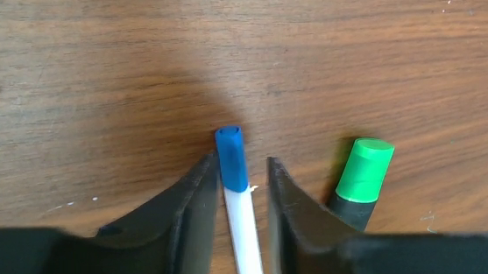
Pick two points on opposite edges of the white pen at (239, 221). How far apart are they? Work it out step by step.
Physical span ≈ 1.3 cm
Opposite edges: (228, 223), (254, 219)
Span in the image = √((254 − 228)² + (223 − 219)²) = 26 px
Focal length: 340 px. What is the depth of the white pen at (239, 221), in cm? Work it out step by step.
Depth = focal length × physical span / span in the image = 340 × 1.3 / 26 = 17.0 cm
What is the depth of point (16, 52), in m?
0.12
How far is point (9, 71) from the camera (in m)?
0.12
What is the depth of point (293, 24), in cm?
15.6
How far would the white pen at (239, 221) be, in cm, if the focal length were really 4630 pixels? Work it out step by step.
Depth = focal length × physical span / span in the image = 4630 × 1.3 / 26 = 231.5 cm
